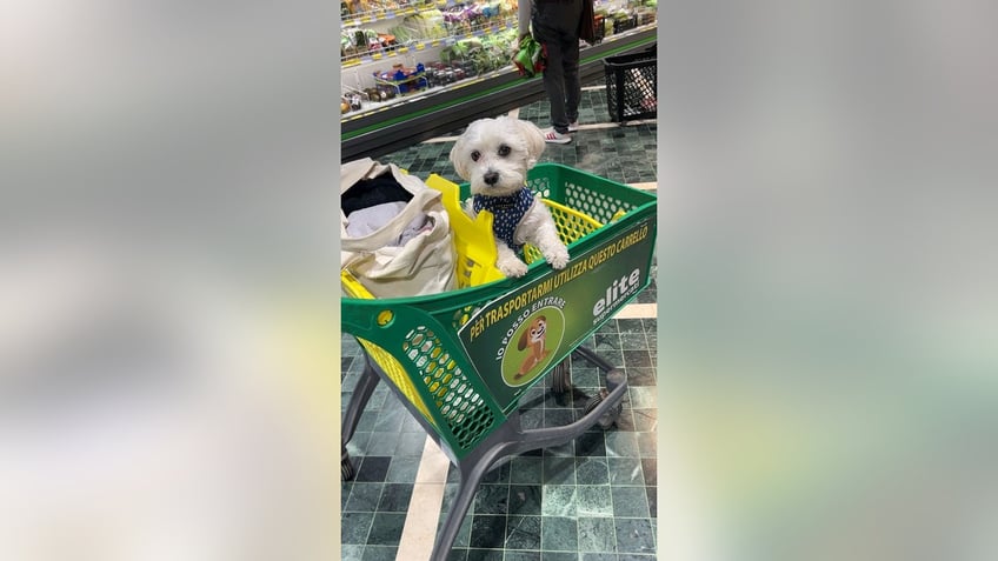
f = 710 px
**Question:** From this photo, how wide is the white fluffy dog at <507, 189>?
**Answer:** around 0.22m

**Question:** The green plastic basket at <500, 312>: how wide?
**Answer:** around 0.46m

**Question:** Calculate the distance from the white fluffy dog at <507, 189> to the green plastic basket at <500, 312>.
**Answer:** around 0.33m

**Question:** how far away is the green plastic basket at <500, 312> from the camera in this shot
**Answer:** around 1.41m

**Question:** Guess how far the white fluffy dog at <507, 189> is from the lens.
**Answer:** around 1.60m

